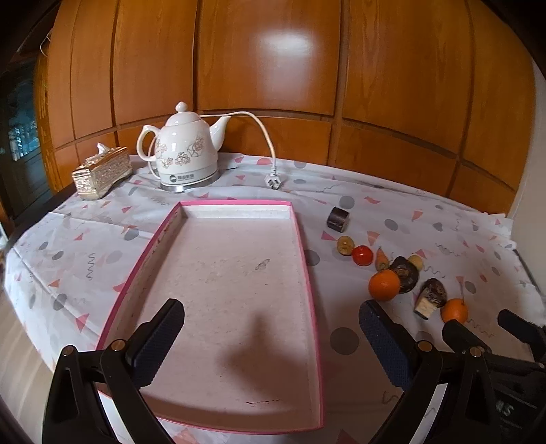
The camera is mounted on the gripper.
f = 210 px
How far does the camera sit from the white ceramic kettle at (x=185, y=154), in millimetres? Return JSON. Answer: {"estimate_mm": 380}
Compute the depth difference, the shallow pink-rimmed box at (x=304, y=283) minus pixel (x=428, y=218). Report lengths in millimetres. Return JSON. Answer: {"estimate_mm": -157}
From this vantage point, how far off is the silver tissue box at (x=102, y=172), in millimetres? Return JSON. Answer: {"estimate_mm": 404}
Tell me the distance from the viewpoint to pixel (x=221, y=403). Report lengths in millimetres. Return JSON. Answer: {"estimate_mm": 124}
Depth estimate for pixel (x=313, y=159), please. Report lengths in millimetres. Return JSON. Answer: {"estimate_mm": 510}
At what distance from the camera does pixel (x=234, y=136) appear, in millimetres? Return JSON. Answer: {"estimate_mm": 510}
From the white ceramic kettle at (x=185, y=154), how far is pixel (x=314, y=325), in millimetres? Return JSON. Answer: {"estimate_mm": 390}
